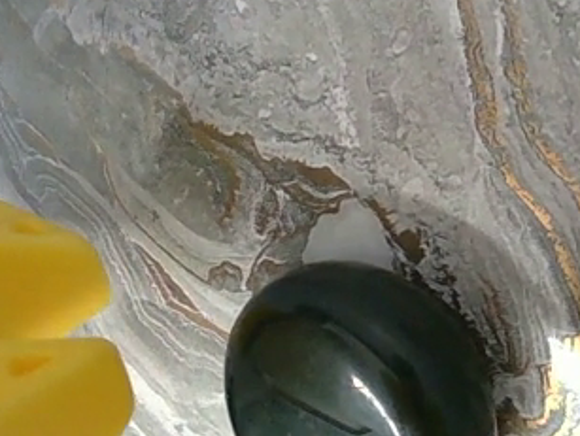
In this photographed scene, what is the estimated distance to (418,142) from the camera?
113mm

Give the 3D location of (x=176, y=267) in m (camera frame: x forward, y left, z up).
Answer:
(0.161, 0.024, -0.010)

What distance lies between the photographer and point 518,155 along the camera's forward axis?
0.103 metres

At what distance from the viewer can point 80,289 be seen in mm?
148

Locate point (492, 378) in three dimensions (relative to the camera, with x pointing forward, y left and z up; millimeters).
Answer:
(116, -32, -26)

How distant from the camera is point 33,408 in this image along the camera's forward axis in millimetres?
104

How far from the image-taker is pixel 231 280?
15.1cm

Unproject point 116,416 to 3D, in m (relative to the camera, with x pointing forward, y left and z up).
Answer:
(0.120, 0.027, -0.031)

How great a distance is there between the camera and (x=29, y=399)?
0.340 ft

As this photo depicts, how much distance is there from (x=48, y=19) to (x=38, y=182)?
41 millimetres

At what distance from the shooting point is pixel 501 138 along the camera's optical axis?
0.341ft

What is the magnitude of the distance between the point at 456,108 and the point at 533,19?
0.017 metres

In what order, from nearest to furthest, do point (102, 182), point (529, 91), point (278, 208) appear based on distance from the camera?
point (529, 91), point (278, 208), point (102, 182)

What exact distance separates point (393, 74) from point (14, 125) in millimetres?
112

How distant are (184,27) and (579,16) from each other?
0.075 meters

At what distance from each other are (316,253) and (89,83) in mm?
67

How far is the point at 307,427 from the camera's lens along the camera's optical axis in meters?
0.116

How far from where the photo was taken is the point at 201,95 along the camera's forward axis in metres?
0.142

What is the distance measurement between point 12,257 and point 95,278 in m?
0.016

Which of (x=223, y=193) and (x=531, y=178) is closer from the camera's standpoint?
(x=531, y=178)

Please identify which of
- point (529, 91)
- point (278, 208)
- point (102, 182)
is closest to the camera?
point (529, 91)

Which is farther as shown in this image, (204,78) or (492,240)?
(204,78)

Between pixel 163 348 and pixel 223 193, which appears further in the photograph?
pixel 163 348
